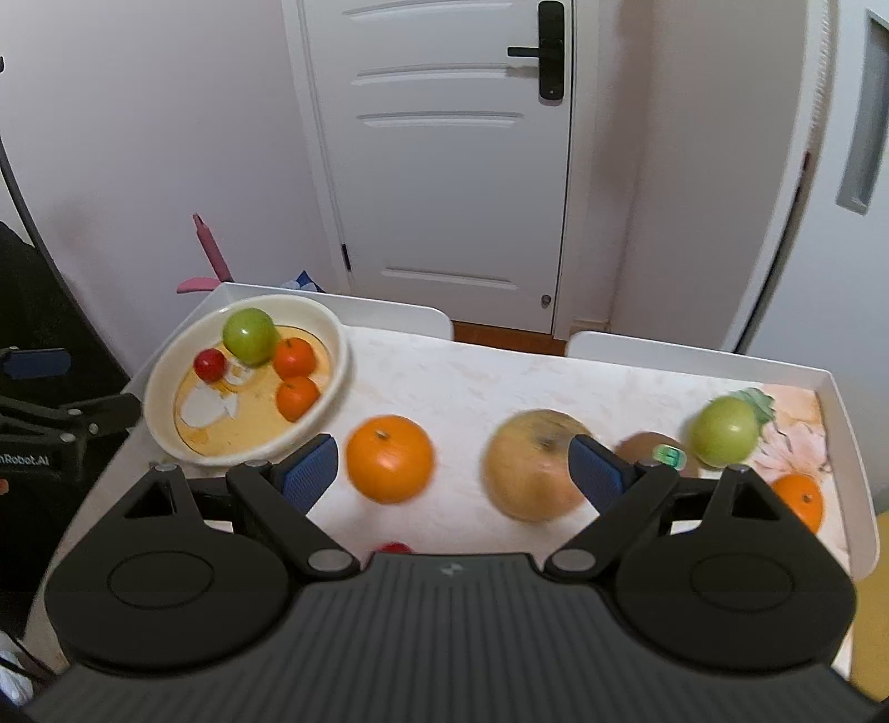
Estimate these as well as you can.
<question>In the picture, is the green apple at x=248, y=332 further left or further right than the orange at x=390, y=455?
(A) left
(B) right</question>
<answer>(A) left</answer>
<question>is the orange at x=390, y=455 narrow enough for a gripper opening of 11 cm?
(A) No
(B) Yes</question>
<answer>(B) Yes</answer>
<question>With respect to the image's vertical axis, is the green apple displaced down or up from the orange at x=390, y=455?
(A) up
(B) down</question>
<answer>(A) up</answer>
